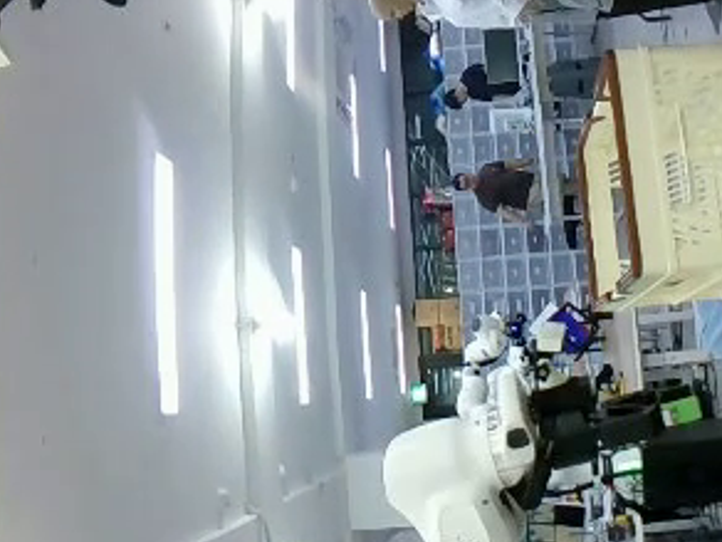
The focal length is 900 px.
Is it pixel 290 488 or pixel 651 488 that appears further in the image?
pixel 290 488

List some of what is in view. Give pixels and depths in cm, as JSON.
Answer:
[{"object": "basket", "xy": [705, 179], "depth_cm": 85.3}]

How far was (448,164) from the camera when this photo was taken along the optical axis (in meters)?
6.429

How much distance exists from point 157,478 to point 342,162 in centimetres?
334.0

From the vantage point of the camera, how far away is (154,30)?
349.7 centimetres

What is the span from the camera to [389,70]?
21.805 feet

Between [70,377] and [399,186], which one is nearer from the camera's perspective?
[70,377]

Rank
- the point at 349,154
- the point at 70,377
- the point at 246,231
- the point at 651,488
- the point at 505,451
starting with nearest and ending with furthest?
the point at 505,451, the point at 70,377, the point at 651,488, the point at 246,231, the point at 349,154

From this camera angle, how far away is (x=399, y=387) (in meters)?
6.600

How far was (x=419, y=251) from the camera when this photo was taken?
21.225 feet

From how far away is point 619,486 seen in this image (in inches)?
113.37

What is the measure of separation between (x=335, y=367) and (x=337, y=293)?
19.64 inches

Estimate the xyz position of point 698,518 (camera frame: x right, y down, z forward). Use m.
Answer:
(1.352, 1.018, 3.365)

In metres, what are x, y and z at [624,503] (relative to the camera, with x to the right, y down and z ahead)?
(0.883, 0.799, 2.889)

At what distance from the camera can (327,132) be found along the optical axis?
589.6 cm

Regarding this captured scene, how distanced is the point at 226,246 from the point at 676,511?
2284 mm

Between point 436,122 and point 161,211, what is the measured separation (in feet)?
11.133

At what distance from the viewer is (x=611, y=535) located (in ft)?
9.774
